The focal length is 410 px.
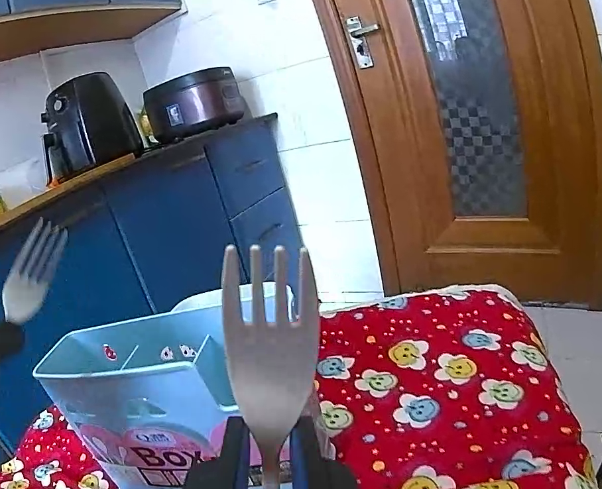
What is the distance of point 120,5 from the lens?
3.558ft

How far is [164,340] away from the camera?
0.914 feet

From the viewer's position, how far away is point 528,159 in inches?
44.79

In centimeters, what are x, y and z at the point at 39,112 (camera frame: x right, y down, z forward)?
(-85.2, -49.3, 112.2)

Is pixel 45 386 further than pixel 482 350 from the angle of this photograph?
No

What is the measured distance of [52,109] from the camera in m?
0.934

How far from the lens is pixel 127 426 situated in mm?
227

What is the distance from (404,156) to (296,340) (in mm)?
1303

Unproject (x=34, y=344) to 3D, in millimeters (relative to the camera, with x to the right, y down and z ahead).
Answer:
(-496, 167, 624)

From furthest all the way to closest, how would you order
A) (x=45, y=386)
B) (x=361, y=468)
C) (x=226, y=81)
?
1. (x=226, y=81)
2. (x=361, y=468)
3. (x=45, y=386)

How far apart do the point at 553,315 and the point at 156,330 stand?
1386mm

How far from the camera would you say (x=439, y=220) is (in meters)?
1.358

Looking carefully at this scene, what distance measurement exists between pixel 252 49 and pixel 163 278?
3.007 ft

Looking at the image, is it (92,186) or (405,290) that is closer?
(92,186)

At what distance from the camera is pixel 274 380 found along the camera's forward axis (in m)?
0.106

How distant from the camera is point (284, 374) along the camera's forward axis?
106mm

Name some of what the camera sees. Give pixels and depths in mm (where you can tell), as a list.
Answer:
- wooden door (457,97): 1169 mm
- pale grey plastic fork (268,343): 105 mm
- red flowered cloth (431,395): 319 mm
- white bowl (199,301)
- box (132,389): 216 mm

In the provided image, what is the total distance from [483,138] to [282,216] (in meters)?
0.759
